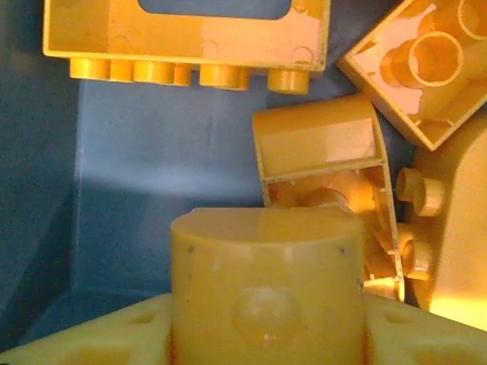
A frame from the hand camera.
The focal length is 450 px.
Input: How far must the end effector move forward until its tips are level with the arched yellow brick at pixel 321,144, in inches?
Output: 1.3 in in the pointing direction.
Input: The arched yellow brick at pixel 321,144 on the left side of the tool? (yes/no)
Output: No
